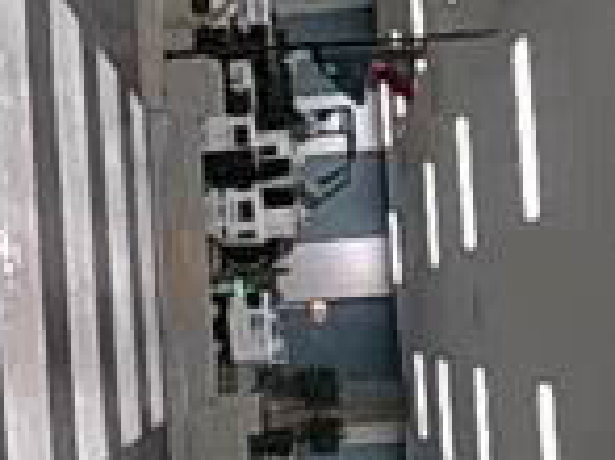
> which of the point at (382, 207) and the point at (236, 357) does the camera see from farther away
[1] the point at (236, 357) [2] the point at (382, 207)
2
> Give me the depth of the point at (290, 173).
[1] 14.89 meters [2] 10.13 meters
2
> What distance separates the point at (190, 236) from the camera?
[1] 23.30 meters [2] 13.33 meters [3] 7.63 meters [4] 40.72 meters
3
> How far apart are the point at (140, 357) and the point at (236, 357) in real space, point to point?
[1] 3.77 meters [2] 1.93 meters
1
